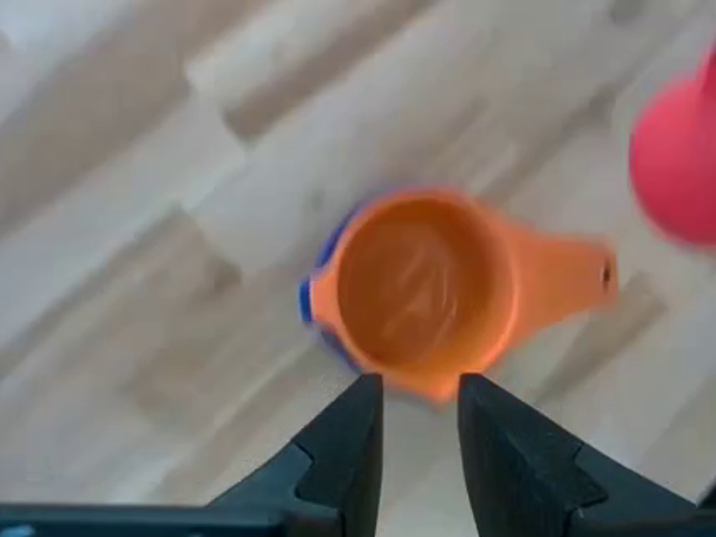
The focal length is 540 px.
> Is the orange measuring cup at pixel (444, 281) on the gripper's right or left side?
right
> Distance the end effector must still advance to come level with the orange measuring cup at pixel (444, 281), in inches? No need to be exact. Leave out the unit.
6
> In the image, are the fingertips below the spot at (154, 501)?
no
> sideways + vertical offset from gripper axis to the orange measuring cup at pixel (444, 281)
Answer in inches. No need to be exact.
right: 1 and down: 1
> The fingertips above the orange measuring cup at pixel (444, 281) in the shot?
no
